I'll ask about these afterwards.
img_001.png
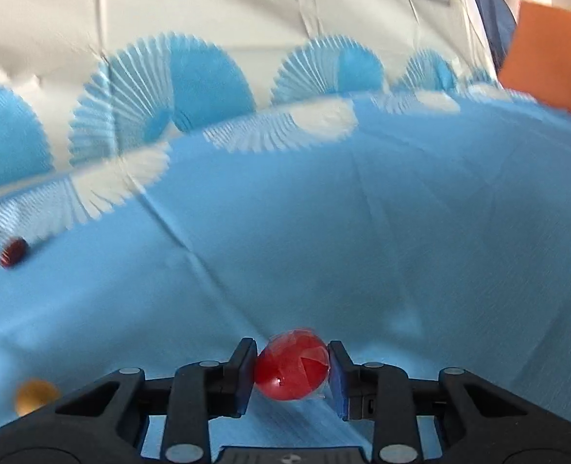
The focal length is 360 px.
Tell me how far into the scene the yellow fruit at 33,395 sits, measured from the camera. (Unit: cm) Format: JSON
{"answer_cm": 13.4}
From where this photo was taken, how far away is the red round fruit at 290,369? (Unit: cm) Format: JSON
{"answer_cm": 12.0}
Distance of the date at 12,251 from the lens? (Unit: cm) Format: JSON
{"answer_cm": 25.0}
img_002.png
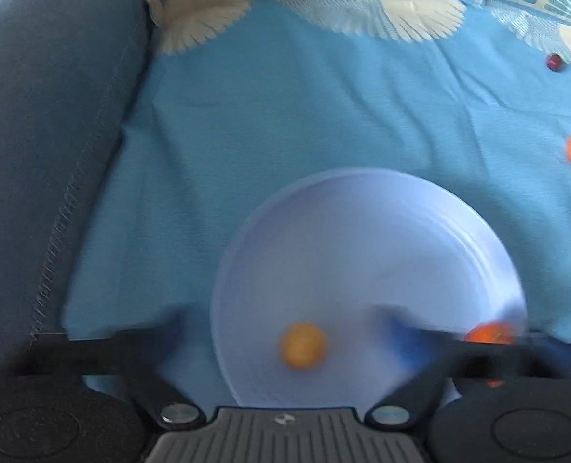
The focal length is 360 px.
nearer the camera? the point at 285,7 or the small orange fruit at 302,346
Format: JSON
{"answer": "small orange fruit at 302,346"}
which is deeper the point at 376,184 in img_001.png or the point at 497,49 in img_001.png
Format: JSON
{"answer": "point at 497,49 in img_001.png"}
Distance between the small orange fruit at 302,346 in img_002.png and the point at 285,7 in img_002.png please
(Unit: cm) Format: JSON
{"answer_cm": 41.0}
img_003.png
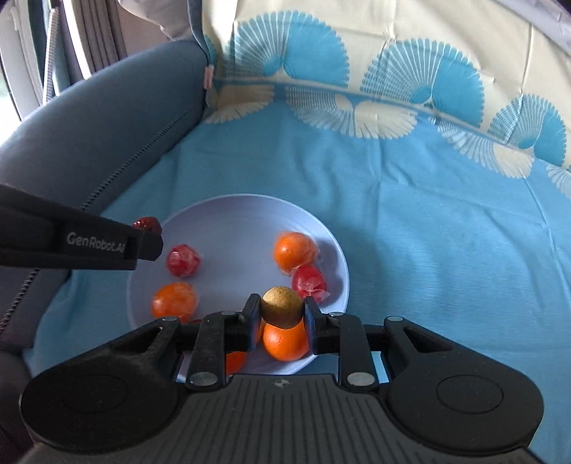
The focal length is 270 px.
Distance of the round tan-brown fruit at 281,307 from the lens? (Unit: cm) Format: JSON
{"answer_cm": 12.6}
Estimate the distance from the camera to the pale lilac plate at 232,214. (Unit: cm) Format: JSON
{"answer_cm": 28.1}
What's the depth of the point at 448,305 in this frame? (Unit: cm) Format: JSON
{"answer_cm": 22.2}
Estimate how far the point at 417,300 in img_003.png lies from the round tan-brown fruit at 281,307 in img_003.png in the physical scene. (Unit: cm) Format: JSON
{"answer_cm": 16.7}
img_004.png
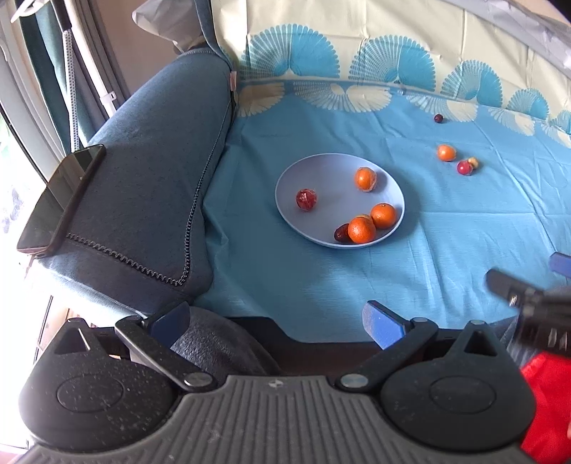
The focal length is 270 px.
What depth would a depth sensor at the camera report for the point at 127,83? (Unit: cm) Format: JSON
{"answer_cm": 79.0}
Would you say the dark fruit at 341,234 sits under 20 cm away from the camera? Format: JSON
{"answer": false}
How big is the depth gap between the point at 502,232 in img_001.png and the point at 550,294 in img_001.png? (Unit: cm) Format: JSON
{"answer_cm": 6.6}
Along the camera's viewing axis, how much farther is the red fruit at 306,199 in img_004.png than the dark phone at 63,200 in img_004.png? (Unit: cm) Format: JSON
{"answer_cm": 16.7}
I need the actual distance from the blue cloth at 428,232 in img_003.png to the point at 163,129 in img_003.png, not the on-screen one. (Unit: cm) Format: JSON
{"answer_cm": 42.6}
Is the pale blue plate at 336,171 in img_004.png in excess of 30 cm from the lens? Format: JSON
{"answer": true}
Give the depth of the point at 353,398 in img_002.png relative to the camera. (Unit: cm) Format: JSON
{"answer_cm": 19.7}
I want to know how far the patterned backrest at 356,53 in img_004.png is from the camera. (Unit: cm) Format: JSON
{"answer_cm": 56.2}
